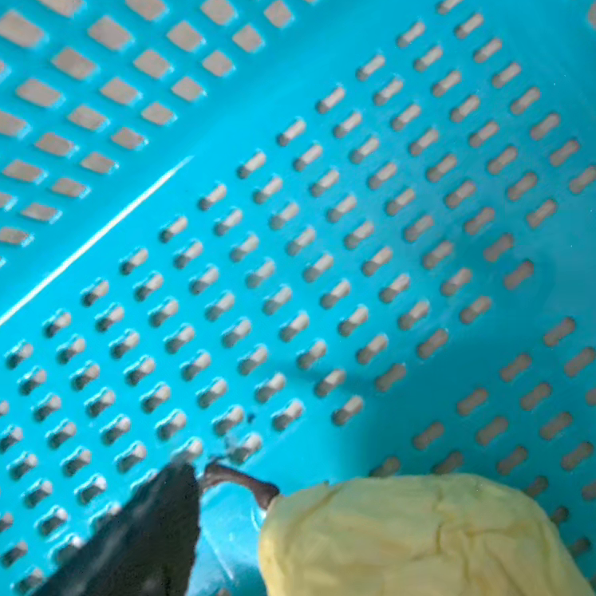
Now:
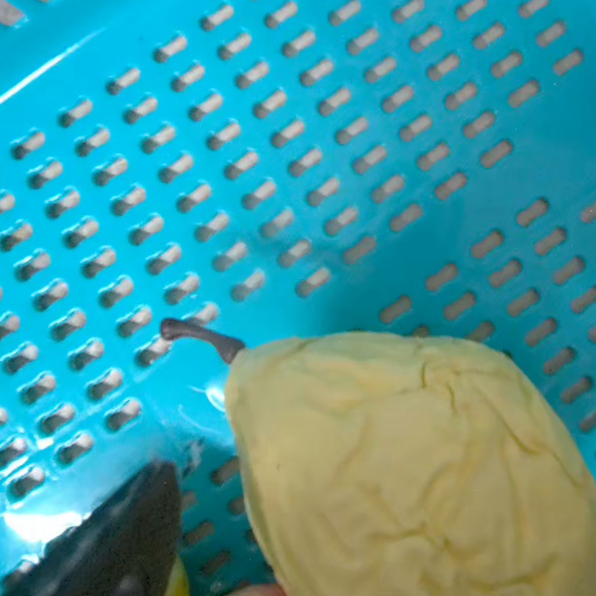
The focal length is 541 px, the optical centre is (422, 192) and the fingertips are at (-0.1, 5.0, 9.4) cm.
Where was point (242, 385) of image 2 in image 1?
[271, 543]
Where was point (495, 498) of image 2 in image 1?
out of view
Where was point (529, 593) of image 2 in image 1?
out of view
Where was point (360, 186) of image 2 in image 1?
[387, 314]
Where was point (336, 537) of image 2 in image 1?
out of view
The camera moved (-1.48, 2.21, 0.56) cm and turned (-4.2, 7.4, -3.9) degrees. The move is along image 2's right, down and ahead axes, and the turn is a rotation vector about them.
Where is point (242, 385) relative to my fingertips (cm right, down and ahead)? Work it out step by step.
Same point in image 1: (271, 543)
Lens distortion: small, but non-square pixels can throw off triangulation
Depth by eye ≈ 10.8 cm
Right of the camera ≈ -3.6 cm
Down from the camera ≈ 3.6 cm
From the fingertips = (right, down, depth) - fingertips = (-3.6, 3.6, 10.8) - (-0.1, 5.0, 9.4) = (-3.5, -1.4, 1.4) cm
Between the fingers? no
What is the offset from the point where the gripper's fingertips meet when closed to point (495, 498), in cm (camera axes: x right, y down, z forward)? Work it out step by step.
Same point in image 1: out of view, so can't triangulate
Depth by eye ≈ 9.5 cm
Right of the camera ≈ 1.3 cm
Down from the camera ≈ 5.1 cm
From the fingertips = (right, down, depth) - fingertips = (1.3, 5.1, 9.5) - (-0.1, 5.0, 9.4) = (1.4, 0.1, 0.1) cm
Between the fingers? yes
